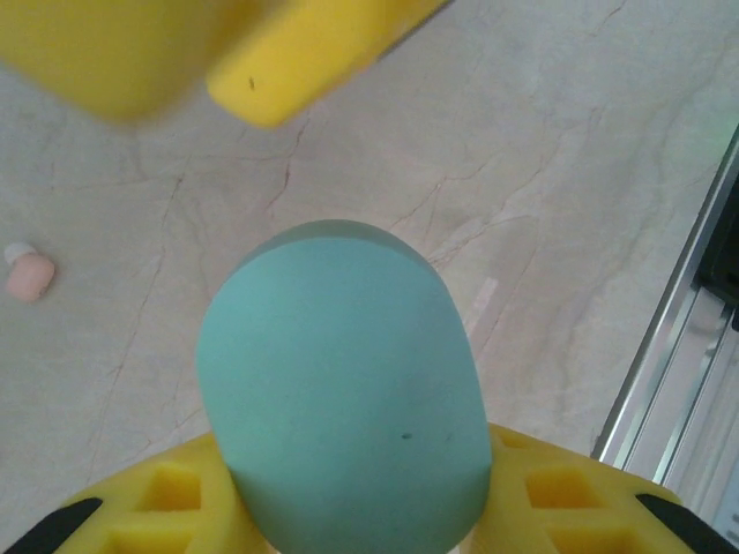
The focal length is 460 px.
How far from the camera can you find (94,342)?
0.707ft

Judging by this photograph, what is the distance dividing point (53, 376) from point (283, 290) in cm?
20.7

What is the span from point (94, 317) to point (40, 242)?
0.043 metres

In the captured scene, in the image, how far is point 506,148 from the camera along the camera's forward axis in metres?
0.270

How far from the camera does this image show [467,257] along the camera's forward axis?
26.0 centimetres

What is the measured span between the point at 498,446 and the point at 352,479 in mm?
26

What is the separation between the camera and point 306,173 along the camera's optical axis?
24.3 cm

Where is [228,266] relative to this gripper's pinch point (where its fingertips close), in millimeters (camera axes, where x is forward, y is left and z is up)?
(138, 70, 42)

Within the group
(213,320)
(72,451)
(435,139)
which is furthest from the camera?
(435,139)

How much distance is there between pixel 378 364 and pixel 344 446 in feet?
0.043

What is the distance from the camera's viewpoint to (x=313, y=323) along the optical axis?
61mm

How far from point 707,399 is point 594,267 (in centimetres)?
11.4

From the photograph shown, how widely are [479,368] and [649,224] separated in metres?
0.149

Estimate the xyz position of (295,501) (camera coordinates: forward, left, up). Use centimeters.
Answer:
(7.0, 1.1, -3.4)

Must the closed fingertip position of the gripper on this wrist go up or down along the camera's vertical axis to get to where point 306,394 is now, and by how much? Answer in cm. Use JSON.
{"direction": "up", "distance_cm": 1.9}

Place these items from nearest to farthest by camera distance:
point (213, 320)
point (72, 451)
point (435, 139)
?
point (213, 320) → point (72, 451) → point (435, 139)

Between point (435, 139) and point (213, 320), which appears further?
point (435, 139)

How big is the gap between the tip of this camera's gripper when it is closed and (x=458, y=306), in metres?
0.174

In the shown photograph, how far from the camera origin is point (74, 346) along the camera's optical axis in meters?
0.214

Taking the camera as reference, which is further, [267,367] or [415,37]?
[415,37]

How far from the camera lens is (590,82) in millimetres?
286

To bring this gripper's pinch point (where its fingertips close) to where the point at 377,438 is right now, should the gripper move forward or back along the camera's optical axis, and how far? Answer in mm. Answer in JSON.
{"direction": "back", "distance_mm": 28}

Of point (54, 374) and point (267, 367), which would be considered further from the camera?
point (54, 374)

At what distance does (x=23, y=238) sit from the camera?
0.212 m

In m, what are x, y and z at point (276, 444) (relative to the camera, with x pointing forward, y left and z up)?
(0.065, 0.013, -0.024)

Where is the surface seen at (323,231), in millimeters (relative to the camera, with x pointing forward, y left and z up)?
(64, 6, 7)

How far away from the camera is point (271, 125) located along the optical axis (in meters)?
0.091
